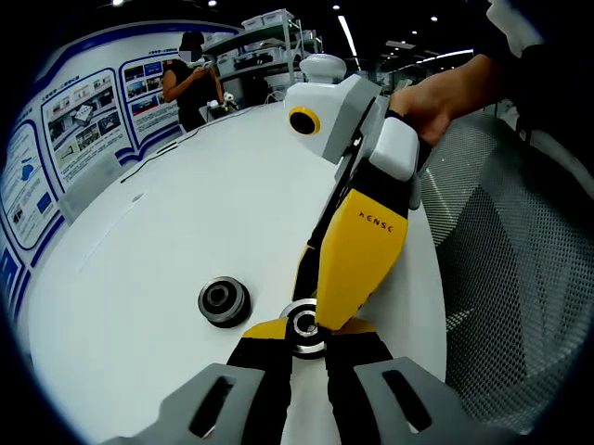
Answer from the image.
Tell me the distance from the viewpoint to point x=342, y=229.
0.068 m

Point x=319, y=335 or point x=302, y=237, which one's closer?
Point x=319, y=335

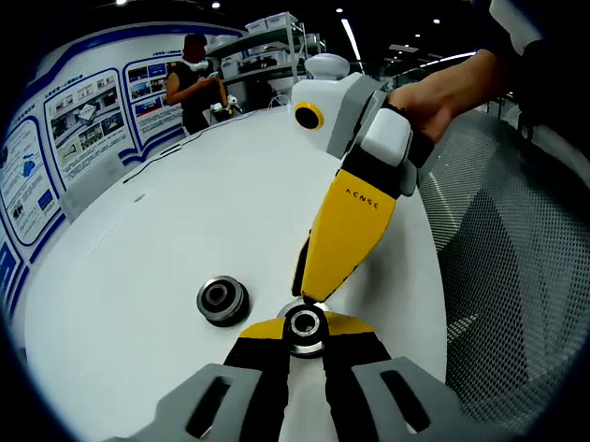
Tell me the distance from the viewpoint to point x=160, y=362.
0.107 m

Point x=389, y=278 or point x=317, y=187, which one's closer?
Point x=389, y=278

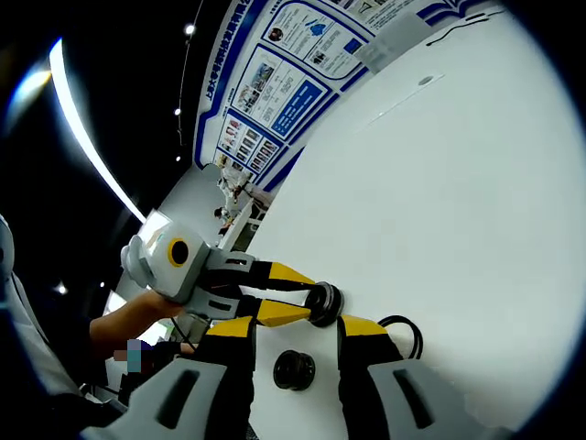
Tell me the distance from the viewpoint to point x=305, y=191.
0.483 m

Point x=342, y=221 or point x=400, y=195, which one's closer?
Point x=400, y=195

